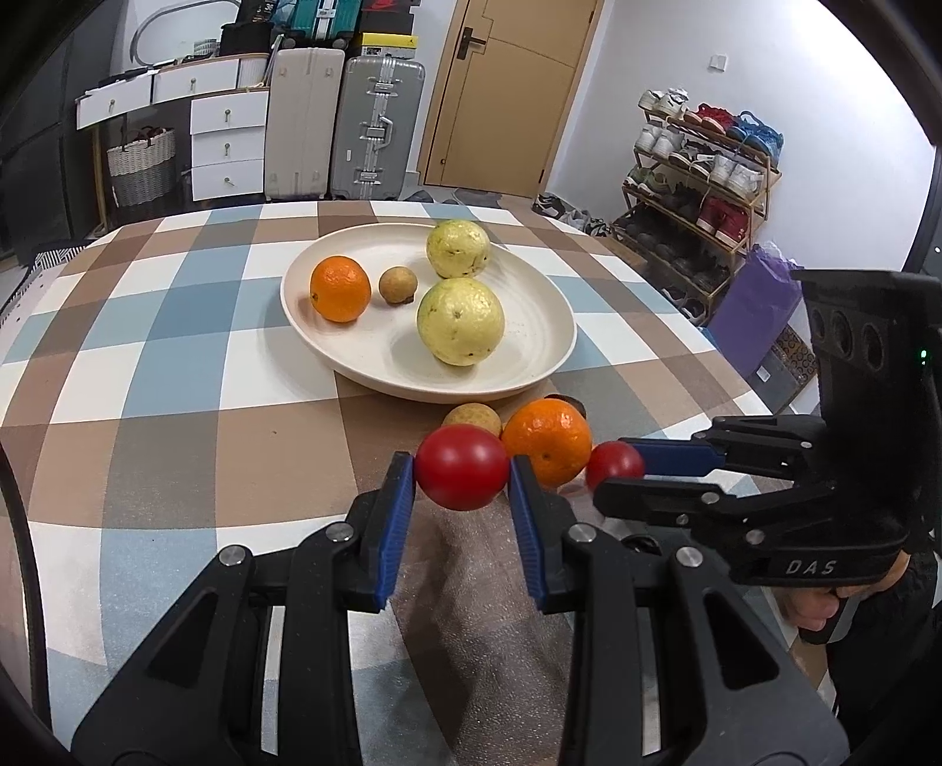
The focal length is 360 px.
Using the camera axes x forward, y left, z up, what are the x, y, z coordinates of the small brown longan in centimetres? (25.2, 4.4, 6.2)
